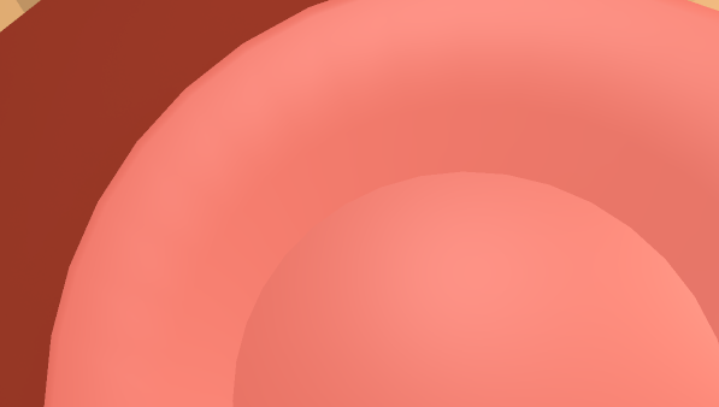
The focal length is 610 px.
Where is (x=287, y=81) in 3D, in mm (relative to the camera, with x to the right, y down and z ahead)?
(-21, -35, 177)

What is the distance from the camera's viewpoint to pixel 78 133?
0.207 metres

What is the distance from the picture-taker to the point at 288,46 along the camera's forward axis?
17.4cm

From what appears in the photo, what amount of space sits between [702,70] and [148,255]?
15.9 centimetres

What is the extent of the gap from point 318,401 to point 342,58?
0.336ft

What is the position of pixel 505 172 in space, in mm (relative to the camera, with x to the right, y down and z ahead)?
(42, -9, 181)

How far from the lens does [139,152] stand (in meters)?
0.177

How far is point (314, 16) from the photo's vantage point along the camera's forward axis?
17.2cm

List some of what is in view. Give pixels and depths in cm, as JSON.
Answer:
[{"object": "plate", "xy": [466, 260], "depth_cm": 18.1}]

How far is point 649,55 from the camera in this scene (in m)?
0.163

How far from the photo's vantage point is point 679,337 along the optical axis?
0.171 m

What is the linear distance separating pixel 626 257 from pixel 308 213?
0.300 ft

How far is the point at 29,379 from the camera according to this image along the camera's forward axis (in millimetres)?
204

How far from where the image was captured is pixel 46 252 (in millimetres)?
206

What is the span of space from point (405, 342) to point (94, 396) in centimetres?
9.5
